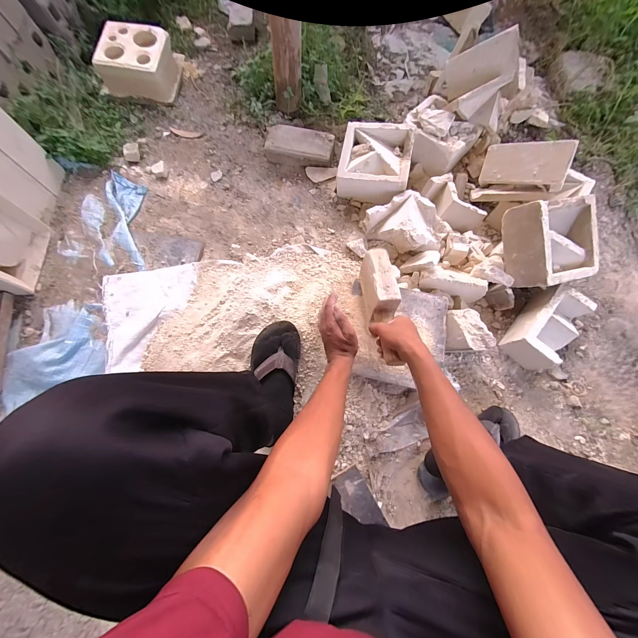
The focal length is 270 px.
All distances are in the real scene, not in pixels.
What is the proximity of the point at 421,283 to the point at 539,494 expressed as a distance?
1.576 feet

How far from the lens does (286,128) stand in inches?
33.69

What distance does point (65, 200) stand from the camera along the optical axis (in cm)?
81.8

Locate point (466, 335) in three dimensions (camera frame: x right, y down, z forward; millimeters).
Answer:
(356, 40, 649)

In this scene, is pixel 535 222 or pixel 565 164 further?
pixel 565 164

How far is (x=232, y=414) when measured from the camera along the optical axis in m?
0.310

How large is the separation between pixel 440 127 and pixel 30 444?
1.033m

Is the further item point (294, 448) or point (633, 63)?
point (633, 63)

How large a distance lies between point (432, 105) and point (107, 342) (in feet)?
3.845

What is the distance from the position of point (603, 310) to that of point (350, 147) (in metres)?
0.832

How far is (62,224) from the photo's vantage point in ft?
2.583

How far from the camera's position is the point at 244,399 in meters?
0.366

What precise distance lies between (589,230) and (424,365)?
2.095 ft

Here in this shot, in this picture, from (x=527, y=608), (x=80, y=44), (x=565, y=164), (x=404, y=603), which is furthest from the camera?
(x=80, y=44)

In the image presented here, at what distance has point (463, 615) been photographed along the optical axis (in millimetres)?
270

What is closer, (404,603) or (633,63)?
(404,603)

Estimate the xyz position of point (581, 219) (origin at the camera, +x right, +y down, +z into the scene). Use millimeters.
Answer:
(663, -252, 682)

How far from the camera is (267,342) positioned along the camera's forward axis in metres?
0.613

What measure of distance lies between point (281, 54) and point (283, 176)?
0.323 meters

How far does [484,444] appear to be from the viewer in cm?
33.0

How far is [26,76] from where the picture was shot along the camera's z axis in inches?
31.62

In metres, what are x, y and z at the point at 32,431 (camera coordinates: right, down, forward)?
(-0.178, 0.070, 0.168)

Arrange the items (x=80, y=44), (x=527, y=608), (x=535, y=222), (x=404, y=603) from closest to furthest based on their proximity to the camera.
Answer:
(x=527, y=608)
(x=404, y=603)
(x=535, y=222)
(x=80, y=44)
